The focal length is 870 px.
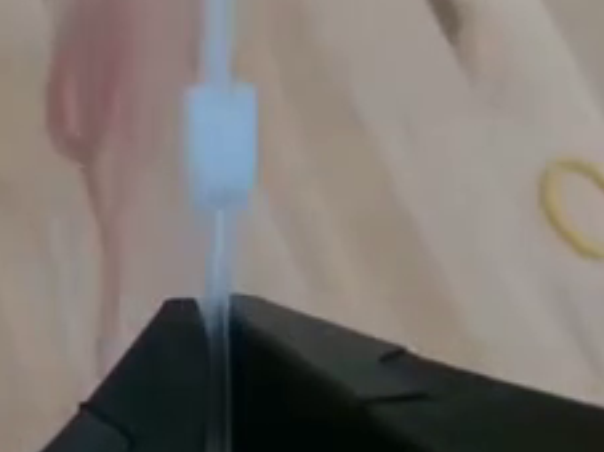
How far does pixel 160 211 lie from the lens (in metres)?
0.267

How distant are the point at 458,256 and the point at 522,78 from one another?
2.87 inches

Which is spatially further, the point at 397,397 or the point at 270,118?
the point at 270,118

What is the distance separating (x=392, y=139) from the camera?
0.991 ft

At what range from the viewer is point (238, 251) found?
0.274 metres

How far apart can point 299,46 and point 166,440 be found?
0.792ft

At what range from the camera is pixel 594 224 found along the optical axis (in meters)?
0.321

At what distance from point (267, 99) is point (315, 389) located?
21.8 cm

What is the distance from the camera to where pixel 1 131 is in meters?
0.255

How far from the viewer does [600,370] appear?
1.010 feet

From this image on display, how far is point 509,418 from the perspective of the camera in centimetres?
6.6

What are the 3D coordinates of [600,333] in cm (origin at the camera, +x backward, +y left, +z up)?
(-31.2, -9.5, -3.5)

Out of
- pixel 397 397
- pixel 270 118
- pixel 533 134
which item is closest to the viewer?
pixel 397 397

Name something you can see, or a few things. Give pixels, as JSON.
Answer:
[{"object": "white slider", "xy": [219, 136]}]

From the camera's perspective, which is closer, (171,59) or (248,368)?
(248,368)

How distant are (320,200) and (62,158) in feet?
0.278

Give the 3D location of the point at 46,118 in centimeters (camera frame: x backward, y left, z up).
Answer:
(-26.1, 8.0, 3.4)

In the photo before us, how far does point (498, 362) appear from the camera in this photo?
29.6 cm
